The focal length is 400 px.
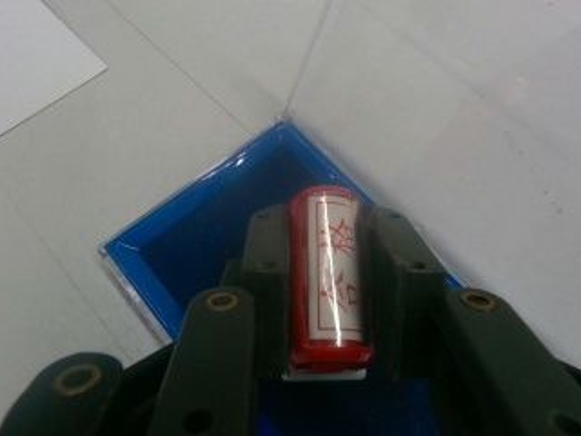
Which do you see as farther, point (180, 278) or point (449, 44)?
point (449, 44)

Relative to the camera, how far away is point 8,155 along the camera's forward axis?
6.43 inches

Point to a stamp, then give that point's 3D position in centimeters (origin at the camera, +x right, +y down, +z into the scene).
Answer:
(325,273), at (0.8, 1.3, 9.3)

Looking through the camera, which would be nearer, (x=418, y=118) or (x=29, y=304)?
(x=29, y=304)

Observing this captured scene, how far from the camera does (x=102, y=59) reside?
0.611 feet

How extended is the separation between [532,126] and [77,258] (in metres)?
0.20

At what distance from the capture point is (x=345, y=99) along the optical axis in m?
0.18

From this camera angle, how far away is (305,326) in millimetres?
88

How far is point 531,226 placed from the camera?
161 millimetres

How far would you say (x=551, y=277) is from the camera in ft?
0.50

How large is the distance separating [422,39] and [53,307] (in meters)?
0.20

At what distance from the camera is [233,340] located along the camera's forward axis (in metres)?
0.06

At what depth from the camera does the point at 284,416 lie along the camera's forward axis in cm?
11.5

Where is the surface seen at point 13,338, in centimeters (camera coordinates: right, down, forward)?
(-9.6, 4.2, 13.5)

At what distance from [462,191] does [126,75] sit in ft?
0.53

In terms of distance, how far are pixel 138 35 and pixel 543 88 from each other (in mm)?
200

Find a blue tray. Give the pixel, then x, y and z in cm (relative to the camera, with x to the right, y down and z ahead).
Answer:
(178, 246), at (-3.8, 1.0, 13.4)

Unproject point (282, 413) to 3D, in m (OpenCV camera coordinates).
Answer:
(-0.002, 0.057, 0.115)

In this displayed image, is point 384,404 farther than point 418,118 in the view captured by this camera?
No

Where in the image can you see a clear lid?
(485,117)
